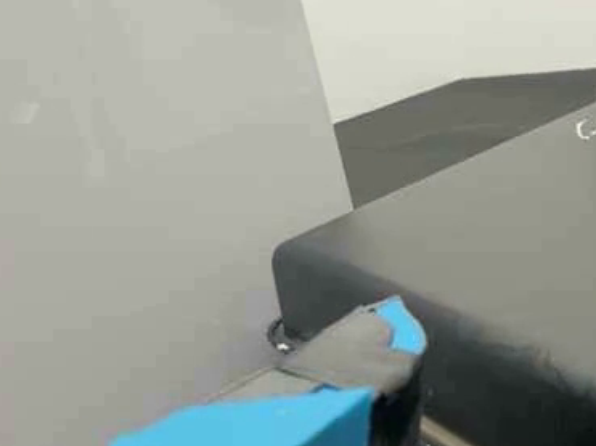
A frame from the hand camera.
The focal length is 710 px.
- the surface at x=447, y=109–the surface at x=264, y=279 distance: 23.1 in.
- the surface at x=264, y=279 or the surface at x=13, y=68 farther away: The surface at x=264, y=279.
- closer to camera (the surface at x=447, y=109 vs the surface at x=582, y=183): The surface at x=582, y=183.
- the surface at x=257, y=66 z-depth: 12.2 in.
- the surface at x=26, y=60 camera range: 10.1 in.
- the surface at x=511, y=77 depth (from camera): 35.9 in.
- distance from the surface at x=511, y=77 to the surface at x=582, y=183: 26.4 in.
